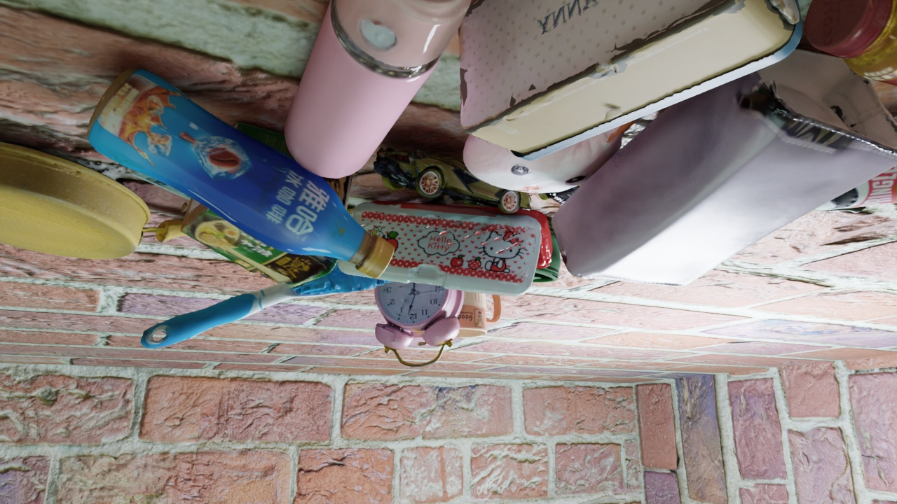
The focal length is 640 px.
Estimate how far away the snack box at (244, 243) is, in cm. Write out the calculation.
Edges: (189, 200), (321, 277)
Actual span across the view ≈ 12.9 cm
Span in pixels = sqrt((321 - 189)^2 + (277 - 200)^2) = 153 px
Distance from the camera = focal length * actual span / span in pixels = 640 * 12.9 / 153 = 54.0 cm
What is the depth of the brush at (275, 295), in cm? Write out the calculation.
Edges: (143, 344), (378, 279)
Actual span across the view ≈ 27.2 cm
Span in pixels = sqrt((378 - 143)^2 + (344 - 279)^2) = 244 px
Distance from the camera = focal length * actual span / span in pixels = 640 * 27.2 / 244 = 71.3 cm
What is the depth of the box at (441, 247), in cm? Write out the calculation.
Edges: (354, 219), (551, 234)
Actual span across the view ≈ 19.9 cm
Span in pixels = sqrt((551 - 354)^2 + (234 - 219)^2) = 198 px
Distance from the camera = focal length * actual span / span in pixels = 640 * 19.9 / 198 = 64.3 cm
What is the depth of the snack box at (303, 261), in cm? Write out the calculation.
Edges: (258, 253), (355, 207)
Actual span across the view ≈ 12.1 cm
Span in pixels = sqrt((355 - 258)^2 + (253 - 207)^2) = 107 px
Distance from the camera = focal length * actual span / span in pixels = 640 * 12.1 / 107 = 72.4 cm
